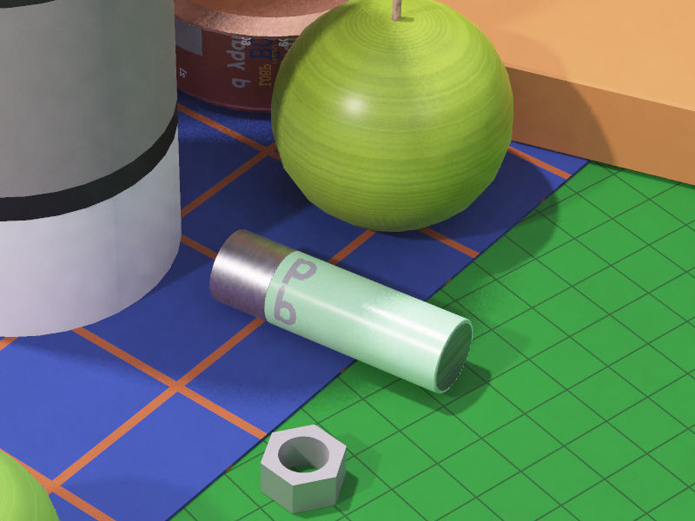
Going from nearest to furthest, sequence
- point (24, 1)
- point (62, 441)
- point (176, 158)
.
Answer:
point (24, 1) < point (62, 441) < point (176, 158)

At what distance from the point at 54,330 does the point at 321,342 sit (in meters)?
0.073

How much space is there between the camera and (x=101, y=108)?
0.561 m

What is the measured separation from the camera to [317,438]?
557 millimetres

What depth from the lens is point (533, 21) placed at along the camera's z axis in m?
0.671

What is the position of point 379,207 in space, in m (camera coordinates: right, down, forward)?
(0.009, -0.015, 0.606)

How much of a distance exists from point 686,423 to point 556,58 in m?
0.130

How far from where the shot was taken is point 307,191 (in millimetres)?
617

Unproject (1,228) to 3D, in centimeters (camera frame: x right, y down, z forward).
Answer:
(-8.9, -0.8, 57.3)

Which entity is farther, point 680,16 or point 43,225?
point 680,16

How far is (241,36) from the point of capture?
0.656m

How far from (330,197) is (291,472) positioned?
9.4 centimetres

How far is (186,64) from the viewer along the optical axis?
0.671 meters

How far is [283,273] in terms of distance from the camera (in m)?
0.589

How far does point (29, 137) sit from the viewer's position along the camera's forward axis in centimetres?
55.6

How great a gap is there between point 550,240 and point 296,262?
0.084 m

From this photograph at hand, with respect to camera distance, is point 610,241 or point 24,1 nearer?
point 24,1
